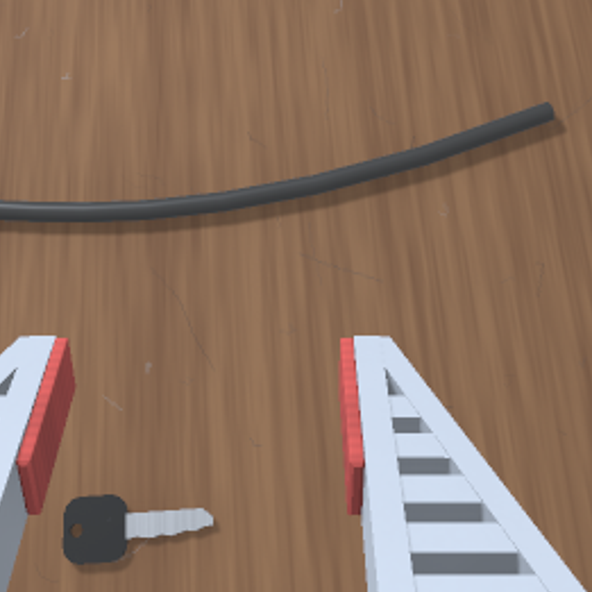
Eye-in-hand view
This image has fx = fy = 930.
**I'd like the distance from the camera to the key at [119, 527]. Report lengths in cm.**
~28.4 cm

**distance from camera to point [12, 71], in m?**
~0.328 m

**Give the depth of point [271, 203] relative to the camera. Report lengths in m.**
~0.308 m

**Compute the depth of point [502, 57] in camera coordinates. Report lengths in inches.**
~12.7 in

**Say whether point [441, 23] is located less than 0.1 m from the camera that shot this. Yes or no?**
no

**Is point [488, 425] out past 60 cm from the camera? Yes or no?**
no

